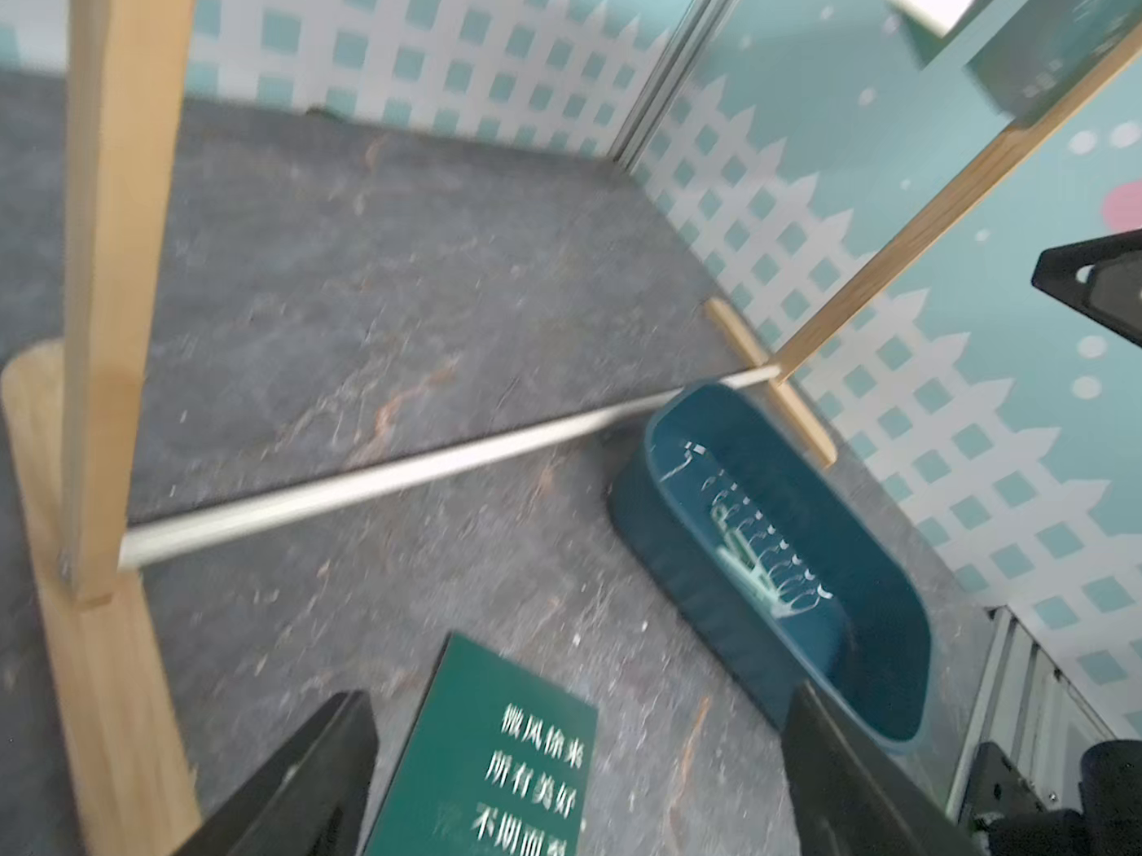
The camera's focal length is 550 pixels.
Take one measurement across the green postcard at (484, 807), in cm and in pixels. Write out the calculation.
Real size ≈ 9.2 cm
Opposite edges: (395, 773), (576, 842)
Size in pixels = √((576 - 395)² + (842 - 773)²) = 194 px
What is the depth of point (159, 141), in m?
0.106
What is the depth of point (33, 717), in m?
0.196
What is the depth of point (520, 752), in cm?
26.9
